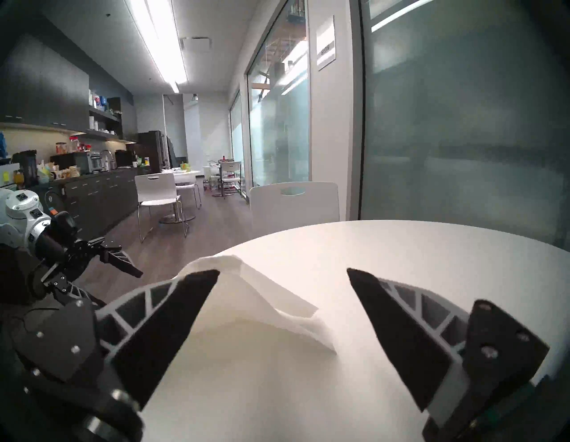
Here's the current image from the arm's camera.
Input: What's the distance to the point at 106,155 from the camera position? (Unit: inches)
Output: 143.2
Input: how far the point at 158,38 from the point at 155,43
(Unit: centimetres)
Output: 17.2
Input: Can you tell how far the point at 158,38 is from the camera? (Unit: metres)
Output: 2.922
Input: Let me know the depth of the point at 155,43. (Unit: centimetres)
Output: 304.7
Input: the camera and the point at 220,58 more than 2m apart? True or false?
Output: true
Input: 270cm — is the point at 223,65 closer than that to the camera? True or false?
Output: false
